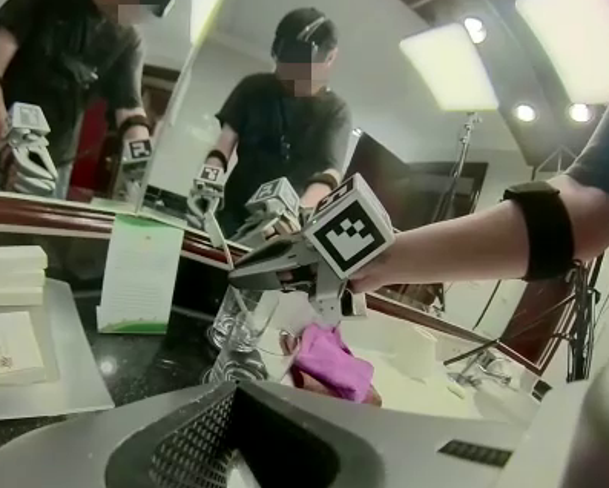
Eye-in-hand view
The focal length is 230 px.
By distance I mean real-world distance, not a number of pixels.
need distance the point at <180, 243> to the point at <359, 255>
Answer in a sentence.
Between the point at <180, 243> and the point at <359, 255>, the distance is 22.0 cm.

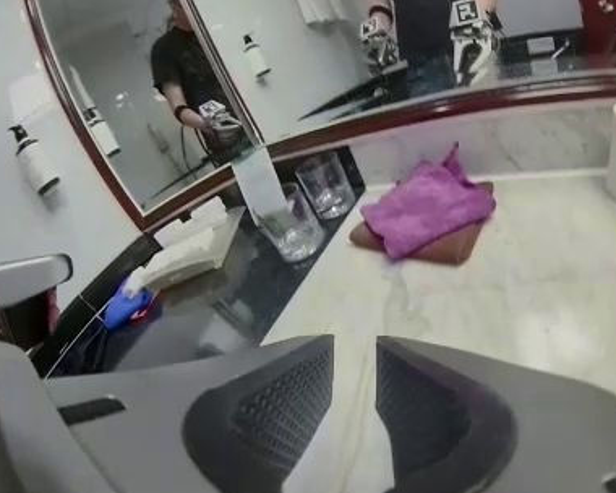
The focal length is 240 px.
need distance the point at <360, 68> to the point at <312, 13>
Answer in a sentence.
Between the point at <360, 68> and the point at <312, 13>, the distance is 55.0 cm.

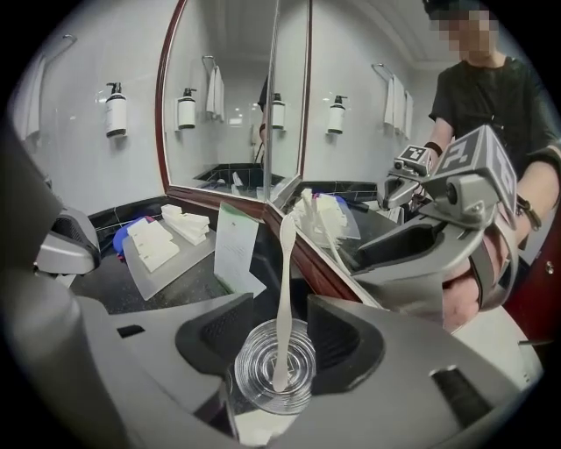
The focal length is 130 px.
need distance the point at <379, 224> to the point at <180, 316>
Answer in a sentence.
Between the point at <379, 224> and the point at <180, 316>, the distance is 62.4 cm.

